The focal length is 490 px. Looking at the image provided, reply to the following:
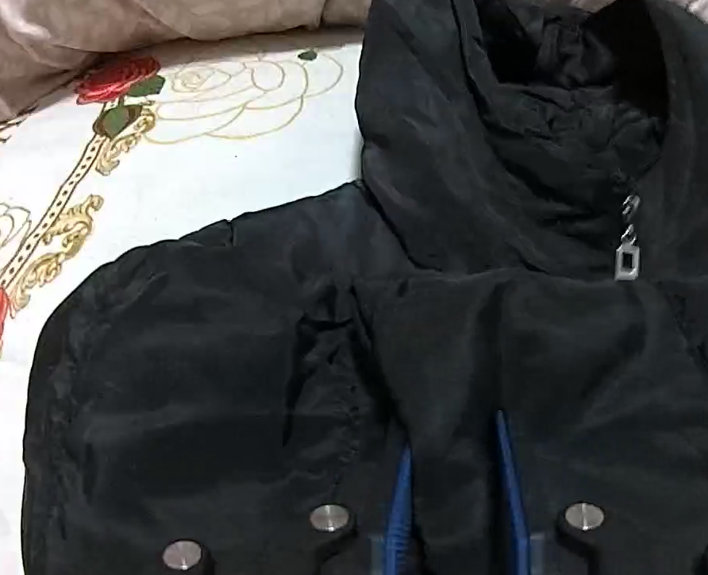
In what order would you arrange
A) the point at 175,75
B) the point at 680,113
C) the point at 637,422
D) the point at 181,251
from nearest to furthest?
the point at 637,422 → the point at 181,251 → the point at 680,113 → the point at 175,75

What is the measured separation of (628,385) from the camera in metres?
0.119

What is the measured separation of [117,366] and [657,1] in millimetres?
340

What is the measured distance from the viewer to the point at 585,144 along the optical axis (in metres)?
0.258

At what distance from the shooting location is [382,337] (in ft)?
0.436

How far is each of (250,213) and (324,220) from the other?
3.5 centimetres

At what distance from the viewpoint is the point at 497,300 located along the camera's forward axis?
135mm

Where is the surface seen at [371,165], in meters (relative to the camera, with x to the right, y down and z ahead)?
(0.007, -0.056, 0.221)

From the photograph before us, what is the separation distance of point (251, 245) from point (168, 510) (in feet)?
0.367

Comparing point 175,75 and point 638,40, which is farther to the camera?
point 175,75

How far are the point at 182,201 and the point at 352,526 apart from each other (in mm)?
243

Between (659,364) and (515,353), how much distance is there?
0.150 feet

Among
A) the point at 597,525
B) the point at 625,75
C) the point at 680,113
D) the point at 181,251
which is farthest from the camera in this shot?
the point at 625,75

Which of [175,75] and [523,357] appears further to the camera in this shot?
[175,75]

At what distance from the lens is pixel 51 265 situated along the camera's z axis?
10.02 inches

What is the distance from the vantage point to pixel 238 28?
0.409 metres

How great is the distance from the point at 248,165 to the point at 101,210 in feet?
0.328

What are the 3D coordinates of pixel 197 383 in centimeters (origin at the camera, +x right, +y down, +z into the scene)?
(-4.5, 2.6, 13.1)

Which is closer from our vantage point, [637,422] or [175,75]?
[637,422]

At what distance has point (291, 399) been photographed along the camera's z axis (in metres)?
0.134

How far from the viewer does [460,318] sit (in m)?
0.132

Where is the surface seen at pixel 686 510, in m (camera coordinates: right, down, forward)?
(0.083, 0.059, 0.095)

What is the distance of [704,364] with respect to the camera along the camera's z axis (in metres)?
0.122
